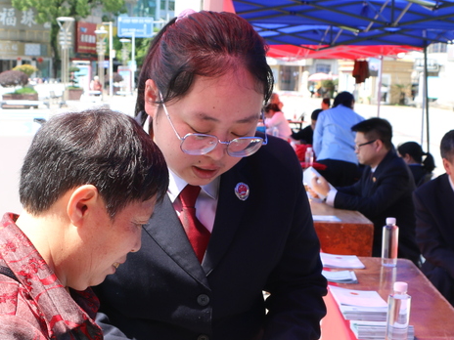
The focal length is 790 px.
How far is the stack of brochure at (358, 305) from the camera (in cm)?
324.0
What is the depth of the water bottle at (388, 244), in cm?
416.0
